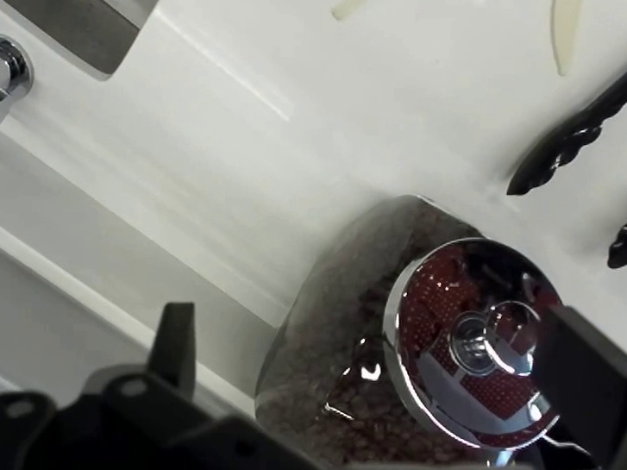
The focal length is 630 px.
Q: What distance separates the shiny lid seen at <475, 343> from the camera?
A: approximately 15.6 inches
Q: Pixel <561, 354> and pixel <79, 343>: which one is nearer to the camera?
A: pixel <561, 354>
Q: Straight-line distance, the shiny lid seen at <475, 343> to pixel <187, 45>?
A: approximately 11.7 inches
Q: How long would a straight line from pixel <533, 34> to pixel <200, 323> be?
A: approximately 13.0 inches
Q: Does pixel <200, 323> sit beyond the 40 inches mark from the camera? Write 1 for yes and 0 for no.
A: 0
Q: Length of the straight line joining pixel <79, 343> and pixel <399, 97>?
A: approximately 11.7 inches
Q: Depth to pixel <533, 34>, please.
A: approximately 18.0 inches
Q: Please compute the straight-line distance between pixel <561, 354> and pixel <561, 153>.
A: approximately 13.3 inches
